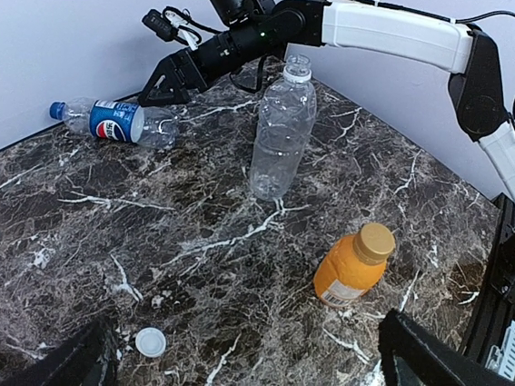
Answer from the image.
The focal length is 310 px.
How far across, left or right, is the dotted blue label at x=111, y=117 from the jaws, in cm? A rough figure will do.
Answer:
The TCP must translate sideways to align with the dotted blue label at x=111, y=117, by 21 centimetres left.
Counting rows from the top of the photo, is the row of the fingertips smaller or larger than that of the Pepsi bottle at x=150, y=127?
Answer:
The row number is larger for the fingertips.
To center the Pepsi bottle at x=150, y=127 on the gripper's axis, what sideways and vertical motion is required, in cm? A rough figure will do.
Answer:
Aligning the claw with the Pepsi bottle at x=150, y=127 in the end effector's frame takes 15 centimetres left and 5 centimetres down.
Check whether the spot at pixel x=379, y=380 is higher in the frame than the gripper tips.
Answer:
No.
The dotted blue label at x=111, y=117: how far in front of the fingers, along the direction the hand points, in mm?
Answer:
Only counting the approach direction, the dotted blue label at x=111, y=117 is forward of the fingertip plane by 386 millimetres.
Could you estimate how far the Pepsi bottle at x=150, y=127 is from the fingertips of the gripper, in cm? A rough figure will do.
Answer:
The Pepsi bottle at x=150, y=127 sits 43 centimetres from the gripper's fingertips.
